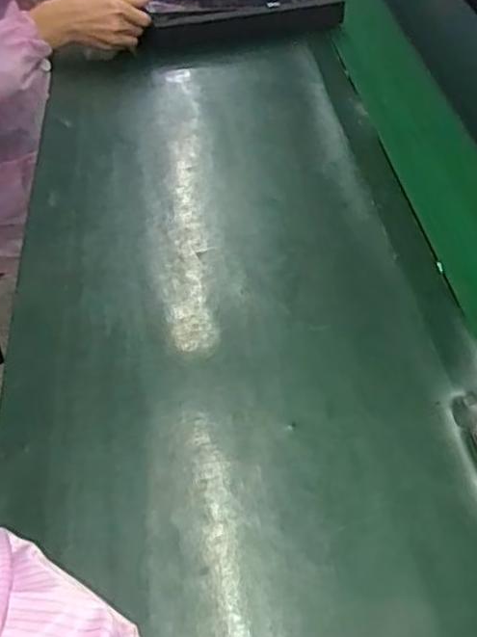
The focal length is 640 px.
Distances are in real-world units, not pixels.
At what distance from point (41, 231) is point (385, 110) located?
0.448 m

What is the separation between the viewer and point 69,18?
0.831m

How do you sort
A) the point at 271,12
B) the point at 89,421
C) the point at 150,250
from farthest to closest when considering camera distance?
the point at 271,12 → the point at 150,250 → the point at 89,421

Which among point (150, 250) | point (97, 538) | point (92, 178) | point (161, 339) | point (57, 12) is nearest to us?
point (97, 538)

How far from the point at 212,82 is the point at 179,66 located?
7.3 cm

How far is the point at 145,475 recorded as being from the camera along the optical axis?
0.476 metres

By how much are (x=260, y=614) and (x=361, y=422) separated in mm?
156

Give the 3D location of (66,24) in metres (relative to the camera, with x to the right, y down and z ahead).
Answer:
(-0.221, -0.382, 0.837)

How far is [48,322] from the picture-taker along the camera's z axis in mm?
561

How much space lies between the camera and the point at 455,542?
0.442 meters

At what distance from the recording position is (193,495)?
18.35 inches

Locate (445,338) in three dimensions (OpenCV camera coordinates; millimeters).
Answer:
(179, 17, 543)

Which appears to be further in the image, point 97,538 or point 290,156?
point 290,156

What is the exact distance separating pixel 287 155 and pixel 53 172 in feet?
0.837

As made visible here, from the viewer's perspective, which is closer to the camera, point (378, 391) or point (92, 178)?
point (378, 391)

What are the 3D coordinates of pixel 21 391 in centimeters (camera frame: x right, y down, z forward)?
(-16.0, 5.3, 51.2)

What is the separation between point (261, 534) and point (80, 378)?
186mm

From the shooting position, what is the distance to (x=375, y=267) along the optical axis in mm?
608

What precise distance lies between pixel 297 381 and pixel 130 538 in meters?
0.169

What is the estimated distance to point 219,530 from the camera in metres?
0.451

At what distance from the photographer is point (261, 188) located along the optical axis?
2.249ft

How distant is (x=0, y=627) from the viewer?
1.174 feet

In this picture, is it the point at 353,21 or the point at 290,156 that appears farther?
the point at 353,21
